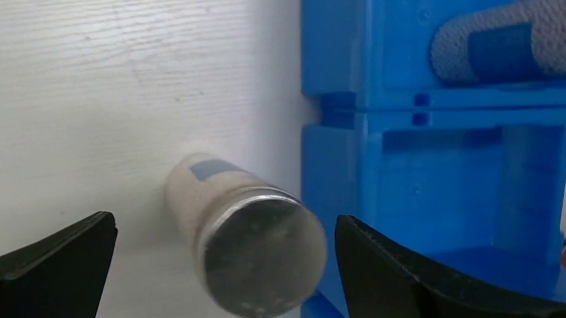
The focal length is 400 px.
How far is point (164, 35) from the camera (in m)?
0.28
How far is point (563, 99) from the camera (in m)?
0.24
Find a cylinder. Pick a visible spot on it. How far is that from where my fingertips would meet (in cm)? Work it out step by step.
Where the fingertips would meet: pixel (222, 223), depth ~ 14.9 cm
Cylinder: pixel (257, 242), depth ~ 16.6 cm
Forward = object depth - fingertip depth = 16.6 - 14.9 = 1.7 cm
Right of the fingertips ~ 1.4 cm
Down from the fingertips ~ 1.0 cm
Distance = sqrt(forward**2 + right**2 + down**2) = sqrt(1.7**2 + 1.4**2 + 1.0**2) = 2.4 cm
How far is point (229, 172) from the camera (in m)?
0.21
